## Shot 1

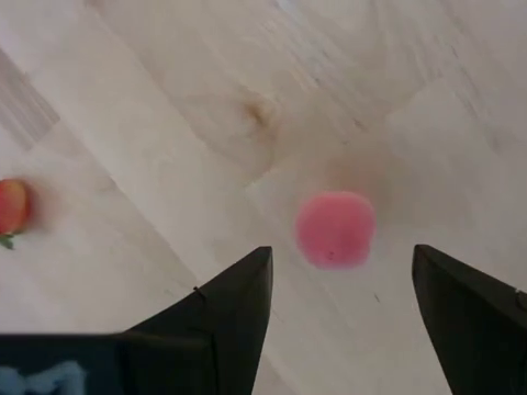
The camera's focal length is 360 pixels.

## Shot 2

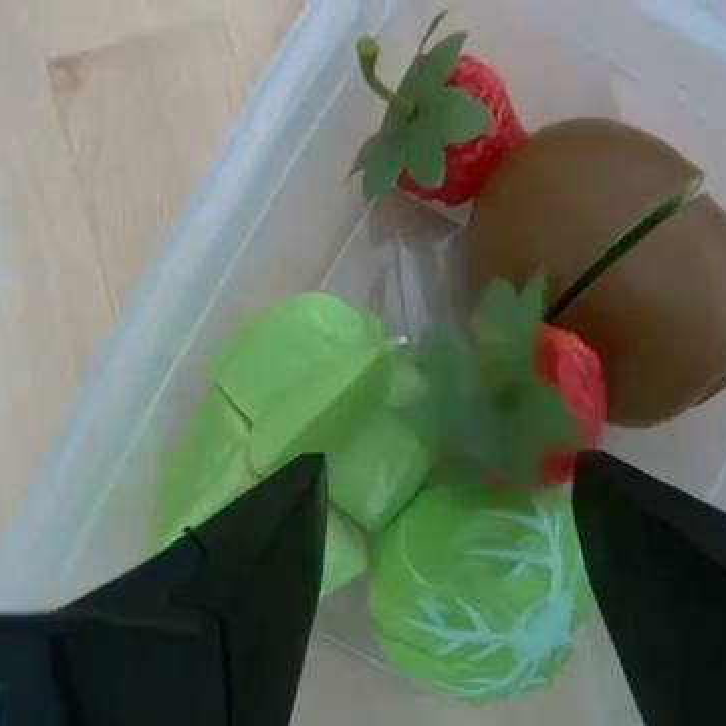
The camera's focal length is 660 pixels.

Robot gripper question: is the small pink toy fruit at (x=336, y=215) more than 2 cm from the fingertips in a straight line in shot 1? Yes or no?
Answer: yes
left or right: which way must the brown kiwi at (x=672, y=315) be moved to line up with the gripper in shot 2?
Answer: left
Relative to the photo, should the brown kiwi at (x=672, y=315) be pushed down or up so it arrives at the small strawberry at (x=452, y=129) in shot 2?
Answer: up
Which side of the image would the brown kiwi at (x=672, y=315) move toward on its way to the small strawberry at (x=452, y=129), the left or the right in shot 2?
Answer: left
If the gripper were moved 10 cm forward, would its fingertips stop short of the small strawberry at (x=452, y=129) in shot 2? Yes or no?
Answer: no
